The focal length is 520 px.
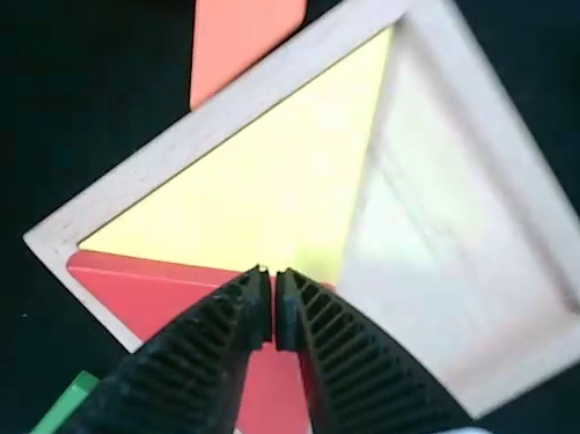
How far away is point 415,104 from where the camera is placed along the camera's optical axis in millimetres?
136

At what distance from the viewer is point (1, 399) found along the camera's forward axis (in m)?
0.160

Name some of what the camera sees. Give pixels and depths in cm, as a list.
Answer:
- square wooden tray (469,240): 15.0 cm
- red triangle (162,287): 14.4 cm
- yellow triangle (266,196): 14.1 cm

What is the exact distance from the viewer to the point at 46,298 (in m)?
0.151

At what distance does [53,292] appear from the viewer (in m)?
0.151

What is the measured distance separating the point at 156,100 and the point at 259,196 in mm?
36

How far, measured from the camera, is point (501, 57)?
0.452 feet

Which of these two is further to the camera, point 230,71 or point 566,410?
point 566,410

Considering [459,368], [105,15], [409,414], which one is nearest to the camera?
[409,414]

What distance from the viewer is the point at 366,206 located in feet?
0.474

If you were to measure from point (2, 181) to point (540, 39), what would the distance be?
0.476ft

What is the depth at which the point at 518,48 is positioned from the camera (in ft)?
0.450

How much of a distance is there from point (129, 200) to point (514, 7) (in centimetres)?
11.2

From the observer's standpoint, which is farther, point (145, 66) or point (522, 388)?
point (522, 388)

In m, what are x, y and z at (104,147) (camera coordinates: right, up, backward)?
(-0.048, 0.018, -0.138)

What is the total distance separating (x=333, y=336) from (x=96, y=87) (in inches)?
3.36

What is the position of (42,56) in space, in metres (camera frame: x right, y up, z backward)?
(-0.060, 0.039, -0.131)

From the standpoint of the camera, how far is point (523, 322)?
0.159 meters
